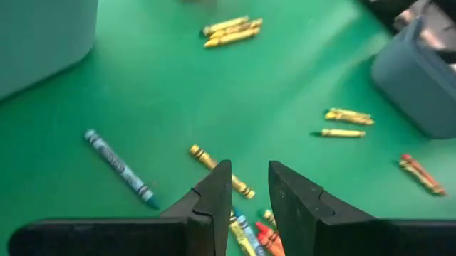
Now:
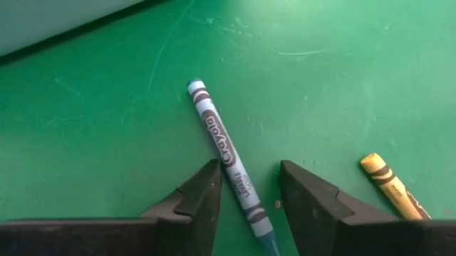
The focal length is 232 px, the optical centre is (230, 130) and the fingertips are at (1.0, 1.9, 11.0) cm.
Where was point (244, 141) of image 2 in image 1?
[126, 156]
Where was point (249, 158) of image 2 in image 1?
[132, 163]
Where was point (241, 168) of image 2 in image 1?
[129, 170]
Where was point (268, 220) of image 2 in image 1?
[150, 191]
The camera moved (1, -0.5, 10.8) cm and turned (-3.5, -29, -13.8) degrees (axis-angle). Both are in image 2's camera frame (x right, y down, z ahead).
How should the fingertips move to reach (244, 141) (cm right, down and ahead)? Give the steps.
Same point in image 1: (126, 156)
Lens distortion: small
With the camera's turn undone = (126, 156) rotated by (3.5, 29, 13.8) degrees = (248, 130)
Disparity in y = 130 - 141 = -11 px
Pixels from centre = 130 - 130 = 0 px
Depth = (focal length · move down - pixels from centre · move ahead) / disparity = (232 · (-0.5) - 0 · 10.8) / (-11) = (-116 - 0) / (-11) = -116 / (-11) = 10.5 cm
Right of the camera = (x - centre x) · depth / focal length = (244 - 230) · 10.5 / 232 = 0.6 cm
Down from the camera = (y - centre y) · depth / focal length = (141 - 130) · 10.5 / 232 = 0.5 cm
Offset = (right, down, depth) - fingertips = (0.6, 0.5, 10.5) - (1.0, 1.9, 11.0) = (-0.4, -1.4, -0.5) cm
Would the fingertips close on that exact spot? maybe
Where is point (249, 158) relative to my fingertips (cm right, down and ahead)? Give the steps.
Same point in image 1: (132, 163)
Lens distortion: small
With the camera's turn undone = (132, 163) rotated by (3.5, 29, 13.8) degrees = (251, 138)
Disparity in y = 138 - 158 = -20 px
Pixels from centre = 138 - 130 = 8 px
Depth = (focal length · move down - pixels from centre · move ahead) / disparity = (232 · (-0.5) - 8 · 10.8) / (-20) = (-116 - 86.4) / (-20) = -202.4 / (-20) = 10.1 cm
Right of the camera = (x - centre x) · depth / focal length = (249 - 230) · 10.1 / 232 = 0.8 cm
Down from the camera = (y - centre y) · depth / focal length = (158 - 130) · 10.1 / 232 = 1.2 cm
Offset = (right, down, depth) - fingertips = (0.8, 1.2, 10.1) - (1.0, 1.9, 11.0) = (-0.2, -0.7, -0.9) cm
Would the fingertips close on that exact spot? yes
